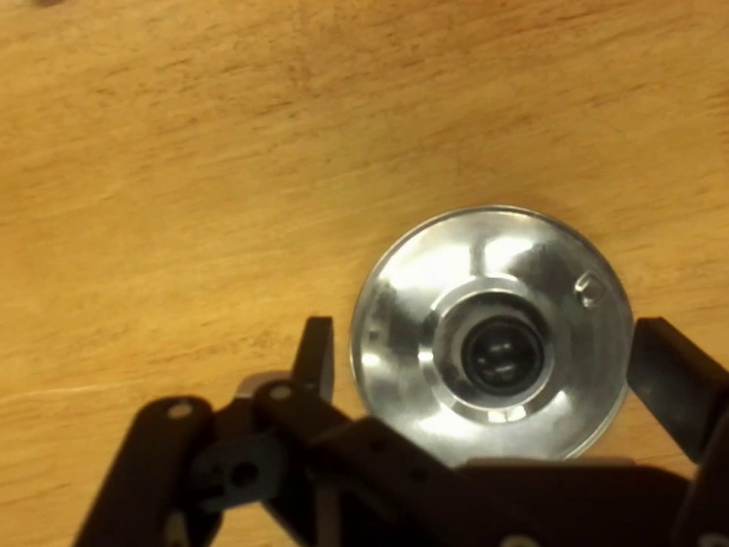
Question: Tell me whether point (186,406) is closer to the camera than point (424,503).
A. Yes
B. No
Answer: B

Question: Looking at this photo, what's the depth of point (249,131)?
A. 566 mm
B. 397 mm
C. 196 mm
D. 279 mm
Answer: C

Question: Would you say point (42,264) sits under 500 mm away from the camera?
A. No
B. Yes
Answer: B

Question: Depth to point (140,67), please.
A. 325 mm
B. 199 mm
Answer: B

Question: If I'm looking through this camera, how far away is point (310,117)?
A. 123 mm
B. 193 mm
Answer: B

